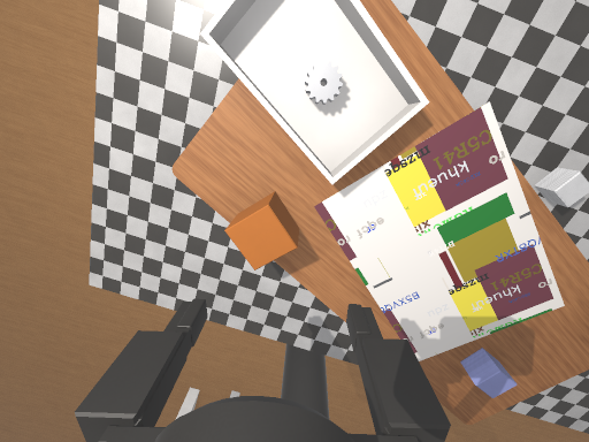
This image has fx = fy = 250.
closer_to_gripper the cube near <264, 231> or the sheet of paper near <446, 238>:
cube
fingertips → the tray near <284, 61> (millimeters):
235
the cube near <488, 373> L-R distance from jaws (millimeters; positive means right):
+274
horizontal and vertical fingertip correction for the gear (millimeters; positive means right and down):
[+39, -156]
